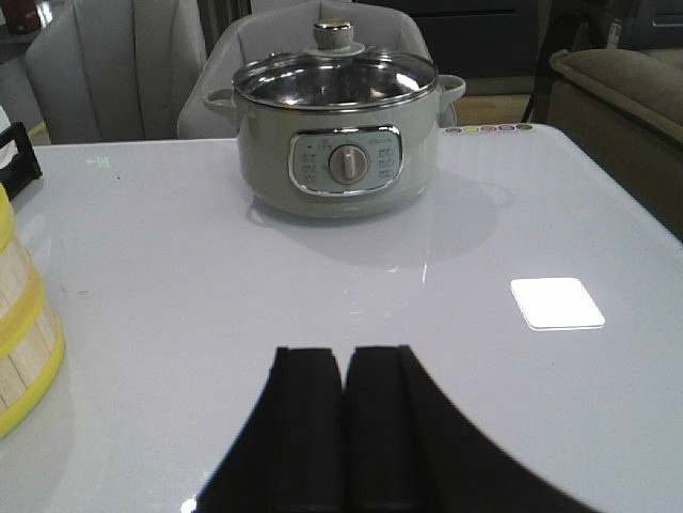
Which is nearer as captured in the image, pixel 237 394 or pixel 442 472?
pixel 442 472

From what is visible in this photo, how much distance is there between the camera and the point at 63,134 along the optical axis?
4.738 feet

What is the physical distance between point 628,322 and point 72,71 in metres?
1.454

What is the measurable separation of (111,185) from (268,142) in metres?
0.282

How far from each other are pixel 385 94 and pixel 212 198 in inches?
10.45

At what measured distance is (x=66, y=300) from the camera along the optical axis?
0.506m

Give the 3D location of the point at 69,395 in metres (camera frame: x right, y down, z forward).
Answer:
(-0.205, 0.116, 0.405)

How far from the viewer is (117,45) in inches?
56.23

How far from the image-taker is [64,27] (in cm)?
137.7

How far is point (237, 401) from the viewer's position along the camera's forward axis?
0.394 metres

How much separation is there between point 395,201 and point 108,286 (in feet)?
1.026

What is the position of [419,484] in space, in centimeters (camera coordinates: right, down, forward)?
(1.2, 3.7, 8.1)

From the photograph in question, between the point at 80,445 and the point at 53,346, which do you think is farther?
the point at 53,346

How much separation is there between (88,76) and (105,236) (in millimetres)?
1040

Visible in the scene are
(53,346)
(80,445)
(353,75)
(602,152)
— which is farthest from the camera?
(602,152)

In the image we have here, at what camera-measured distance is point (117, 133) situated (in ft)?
4.954

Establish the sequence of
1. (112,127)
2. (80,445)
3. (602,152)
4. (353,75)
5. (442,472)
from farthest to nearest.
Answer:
(112,127), (602,152), (353,75), (80,445), (442,472)

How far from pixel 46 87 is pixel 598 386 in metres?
1.470

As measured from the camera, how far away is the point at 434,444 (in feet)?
0.271

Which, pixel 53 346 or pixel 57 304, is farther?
pixel 57 304

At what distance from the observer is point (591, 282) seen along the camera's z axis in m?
0.499

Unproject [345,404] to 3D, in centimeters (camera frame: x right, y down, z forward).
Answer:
(0.1, 3.0, 10.0)

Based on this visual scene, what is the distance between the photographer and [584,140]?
4.868ft
